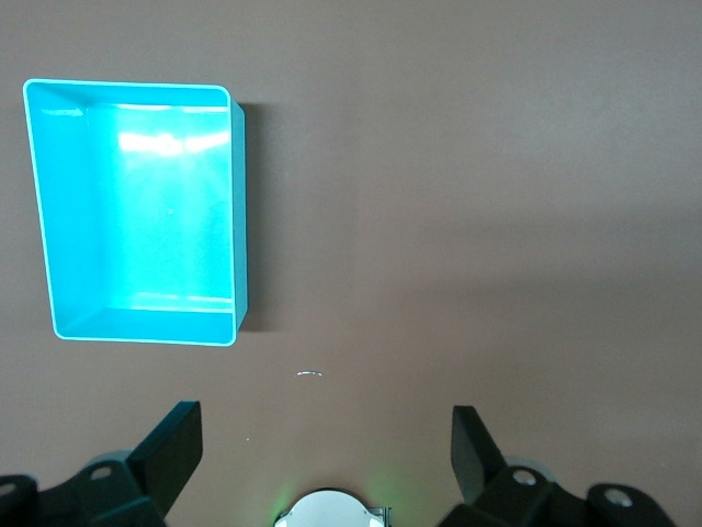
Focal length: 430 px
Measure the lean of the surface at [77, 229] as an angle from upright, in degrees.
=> 3
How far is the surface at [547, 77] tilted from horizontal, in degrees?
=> 0
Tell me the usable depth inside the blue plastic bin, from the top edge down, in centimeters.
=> 9.7
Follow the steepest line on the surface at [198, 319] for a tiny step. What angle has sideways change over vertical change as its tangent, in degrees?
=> 6
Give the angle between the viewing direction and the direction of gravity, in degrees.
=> 12
